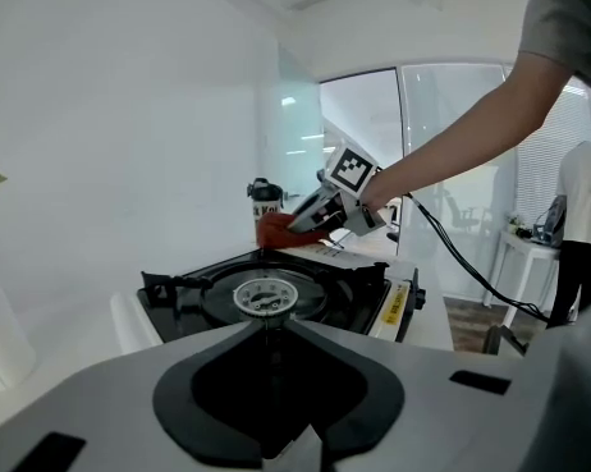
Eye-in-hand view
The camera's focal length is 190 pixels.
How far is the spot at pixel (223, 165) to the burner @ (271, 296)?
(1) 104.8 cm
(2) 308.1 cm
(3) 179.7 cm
1
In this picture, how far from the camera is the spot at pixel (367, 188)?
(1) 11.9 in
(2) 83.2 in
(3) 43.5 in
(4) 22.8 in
1
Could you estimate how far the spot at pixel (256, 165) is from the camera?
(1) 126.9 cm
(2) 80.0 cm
1
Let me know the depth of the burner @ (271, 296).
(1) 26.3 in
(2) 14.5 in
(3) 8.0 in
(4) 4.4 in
3
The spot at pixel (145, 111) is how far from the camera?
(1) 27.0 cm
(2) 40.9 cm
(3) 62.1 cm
3
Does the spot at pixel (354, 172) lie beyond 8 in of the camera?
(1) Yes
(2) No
1
